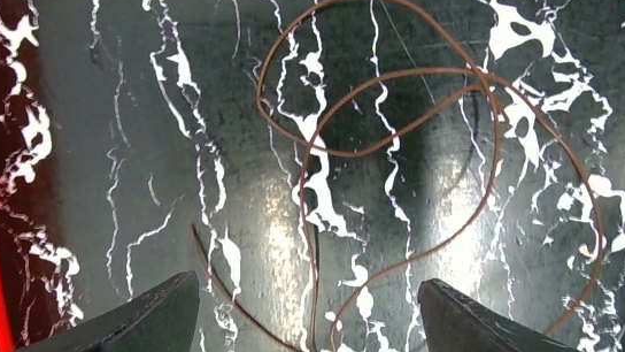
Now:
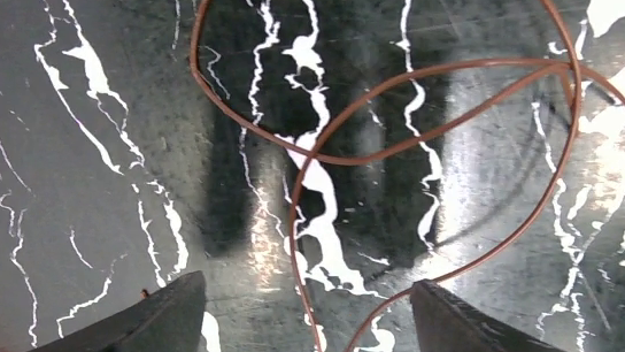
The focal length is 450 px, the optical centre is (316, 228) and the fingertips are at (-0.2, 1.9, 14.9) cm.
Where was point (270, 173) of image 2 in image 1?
[286, 140]
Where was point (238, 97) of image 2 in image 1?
[269, 89]
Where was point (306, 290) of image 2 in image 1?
[305, 230]
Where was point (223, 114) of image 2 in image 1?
[260, 101]
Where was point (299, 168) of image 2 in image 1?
[306, 140]
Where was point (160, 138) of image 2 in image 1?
[217, 114]
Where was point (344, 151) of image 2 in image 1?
[335, 128]
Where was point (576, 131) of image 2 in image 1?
[489, 120]
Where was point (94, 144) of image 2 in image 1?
[176, 117]
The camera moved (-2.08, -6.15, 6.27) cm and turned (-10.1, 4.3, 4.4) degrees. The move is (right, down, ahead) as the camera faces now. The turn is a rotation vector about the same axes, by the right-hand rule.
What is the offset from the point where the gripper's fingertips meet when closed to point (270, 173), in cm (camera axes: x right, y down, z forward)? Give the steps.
In image 1: (286, 140)
Lens distortion: small
Corrected for the turn = (286, 140) rotated by (10.1, -4.3, -4.4) degrees = (239, 57)
Disparity in y = 57 - 173 = -116 px
Pixels from centre = 57 - 228 = -171 px
Depth = (focal length * move down - pixels from centre * move ahead) / disparity = (450 * (-6.15) - (-171) * 6.27) / (-116) = (-2767.5 - (-1072.17)) / (-116) = -1695.33 / (-116) = 14.6 cm
Right of the camera = (x - centre x) * depth / focal length = (270 - 316) * 14.6 / 450 = -1.5 cm
Down from the camera = (y - centre y) * depth / focal length = (173 - 228) * 14.6 / 450 = -1.8 cm
Offset = (right, down, depth) - fingertips = (-1.5, -1.8, 14.6) - (-0.2, 1.9, 14.9) = (-1.3, -3.7, -0.3) cm
Between the fingers? no
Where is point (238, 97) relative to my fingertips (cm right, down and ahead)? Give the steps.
In image 1: (269, 89)
Lens distortion: small
Corrected for the turn = (269, 89) rotated by (10.1, -4.3, -4.4) degrees = (215, 0)
Disparity in y = 0 - 97 = -97 px
Pixels from centre = 0 - 228 = -228 px
Depth = (focal length * move down - pixels from centre * move ahead) / disparity = (450 * (-6.15) - (-228) * 6.27) / (-97) = (-2767.5 - (-1429.56)) / (-97) = -1337.94 / (-97) = 13.8 cm
Right of the camera = (x - centre x) * depth / focal length = (238 - 316) * 13.8 / 450 = -2.4 cm
Down from the camera = (y - centre y) * depth / focal length = (97 - 228) * 13.8 / 450 = -4.0 cm
Offset = (right, down, depth) - fingertips = (-2.4, -4.0, 13.8) - (-0.2, 1.9, 14.9) = (-2.2, -5.9, -1.1) cm
Between the fingers? no
